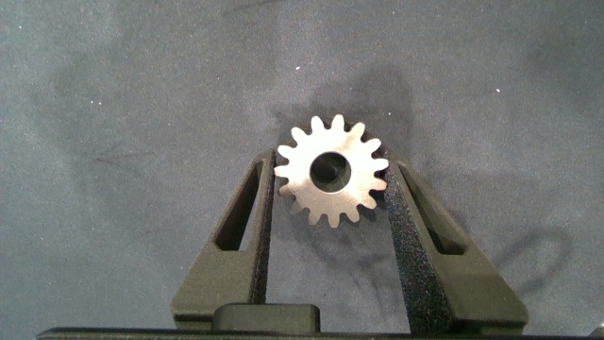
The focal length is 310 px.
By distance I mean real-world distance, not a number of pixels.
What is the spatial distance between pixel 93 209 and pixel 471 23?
19.0 cm

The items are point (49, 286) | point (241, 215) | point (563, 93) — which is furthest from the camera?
point (49, 286)

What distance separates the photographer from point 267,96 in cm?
13.5

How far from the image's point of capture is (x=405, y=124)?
13.5 cm

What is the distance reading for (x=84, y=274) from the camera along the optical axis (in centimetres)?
15.3

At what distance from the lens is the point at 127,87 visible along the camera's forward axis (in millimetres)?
136

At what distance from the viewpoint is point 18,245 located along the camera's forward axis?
0.496 ft

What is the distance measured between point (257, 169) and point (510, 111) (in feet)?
0.37

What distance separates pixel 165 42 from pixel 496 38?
142 mm

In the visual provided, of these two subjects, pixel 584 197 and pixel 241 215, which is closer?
pixel 241 215

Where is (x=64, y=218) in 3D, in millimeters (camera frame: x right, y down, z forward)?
(-116, 24, 148)

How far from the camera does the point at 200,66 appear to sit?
134mm

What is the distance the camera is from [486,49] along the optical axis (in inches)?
5.08

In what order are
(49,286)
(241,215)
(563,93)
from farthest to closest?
(49,286), (563,93), (241,215)

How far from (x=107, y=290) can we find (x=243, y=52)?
13.5cm

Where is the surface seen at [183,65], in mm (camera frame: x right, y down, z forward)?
(-52, -46, 134)

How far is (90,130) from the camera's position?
0.14 meters

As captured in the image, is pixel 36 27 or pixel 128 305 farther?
pixel 128 305

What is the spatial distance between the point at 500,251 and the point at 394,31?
11.3 cm

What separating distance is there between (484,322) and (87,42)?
0.17 meters

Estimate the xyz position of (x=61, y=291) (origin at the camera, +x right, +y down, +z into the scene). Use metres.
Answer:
(-0.122, 0.062, 0.155)

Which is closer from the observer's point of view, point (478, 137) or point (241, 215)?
point (241, 215)

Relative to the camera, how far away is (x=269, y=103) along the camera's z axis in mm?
135
